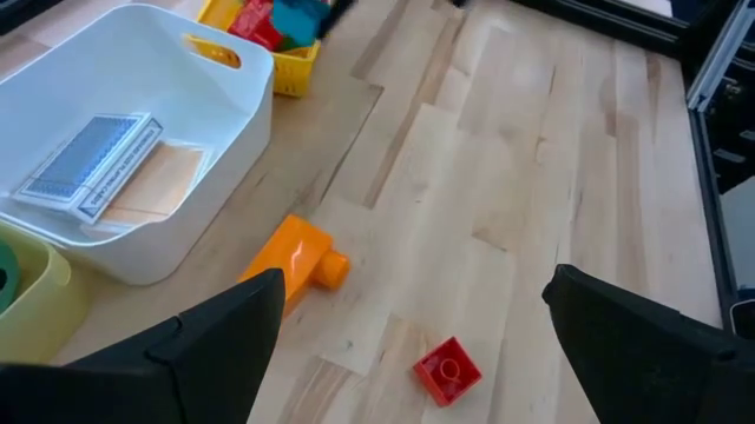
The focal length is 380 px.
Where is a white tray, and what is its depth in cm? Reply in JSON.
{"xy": [124, 68], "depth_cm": 32.0}
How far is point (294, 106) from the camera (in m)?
0.383
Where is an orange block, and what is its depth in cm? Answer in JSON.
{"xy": [297, 252], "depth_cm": 26.7}
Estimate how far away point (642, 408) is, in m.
0.072
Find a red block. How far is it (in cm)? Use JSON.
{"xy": [450, 375], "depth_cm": 25.8}
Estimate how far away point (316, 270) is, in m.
0.272
